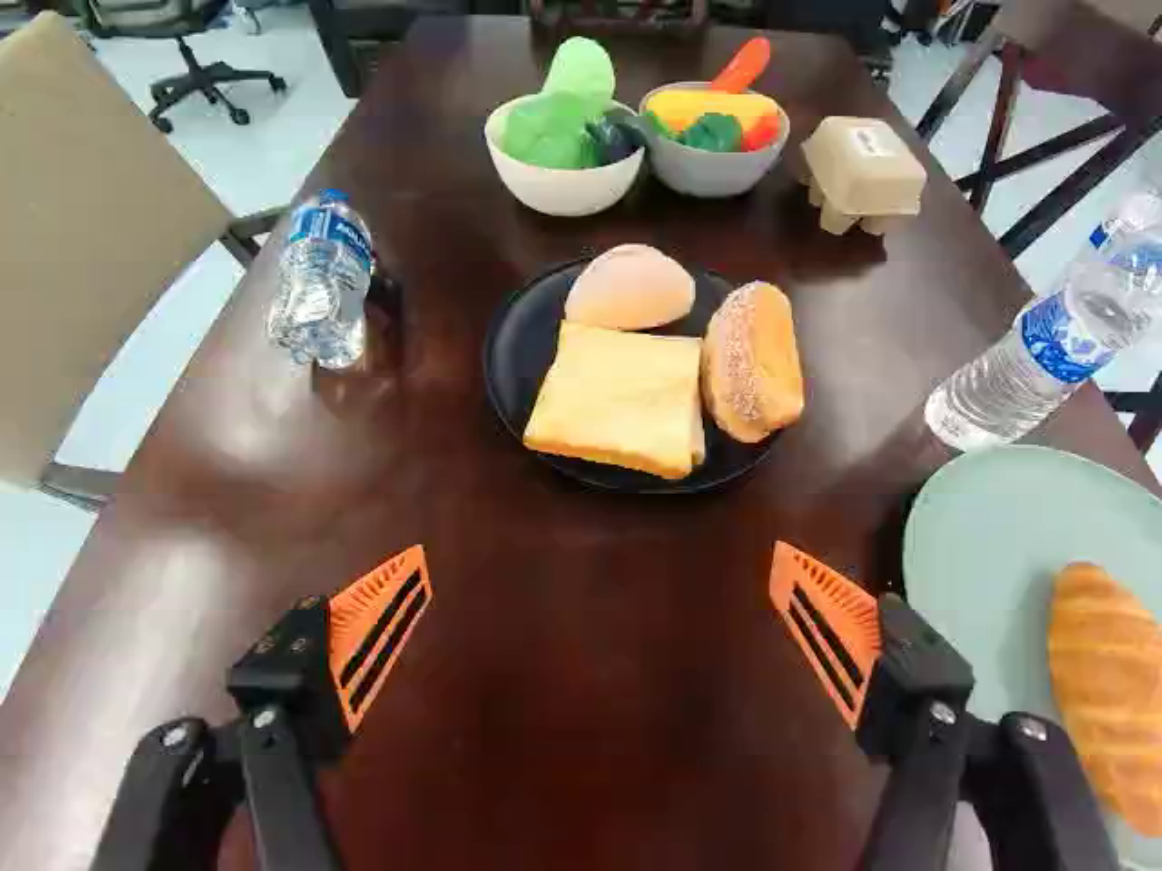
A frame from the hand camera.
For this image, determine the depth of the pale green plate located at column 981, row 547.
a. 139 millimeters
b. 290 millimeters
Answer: b
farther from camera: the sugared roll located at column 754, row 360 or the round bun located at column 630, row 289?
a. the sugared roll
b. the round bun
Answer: b
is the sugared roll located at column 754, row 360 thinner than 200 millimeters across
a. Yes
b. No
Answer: a
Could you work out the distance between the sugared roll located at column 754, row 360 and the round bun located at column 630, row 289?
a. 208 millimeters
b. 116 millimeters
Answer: b
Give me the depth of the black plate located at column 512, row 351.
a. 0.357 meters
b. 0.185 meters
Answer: a
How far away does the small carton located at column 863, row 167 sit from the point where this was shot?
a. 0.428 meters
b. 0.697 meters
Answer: a
